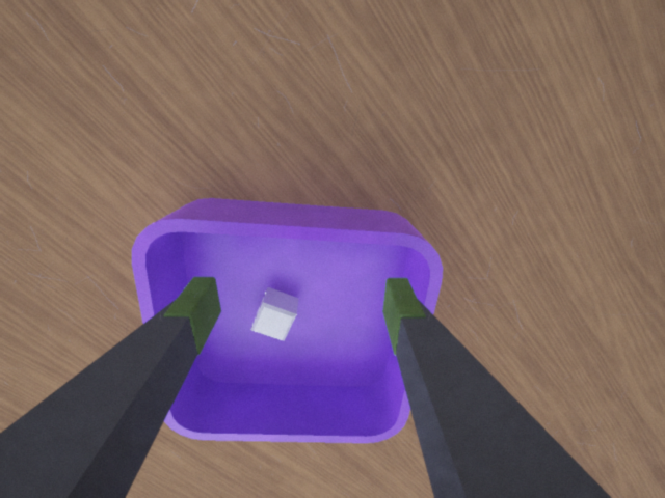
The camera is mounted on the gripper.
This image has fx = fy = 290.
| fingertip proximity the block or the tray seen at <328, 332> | The block. |
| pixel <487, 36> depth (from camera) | 128 mm. |
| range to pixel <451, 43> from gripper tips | 128 mm. |
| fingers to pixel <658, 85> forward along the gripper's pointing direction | 50 mm. |
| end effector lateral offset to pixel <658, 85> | Right: 167 mm. |
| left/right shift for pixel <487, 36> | Right: 82 mm. |
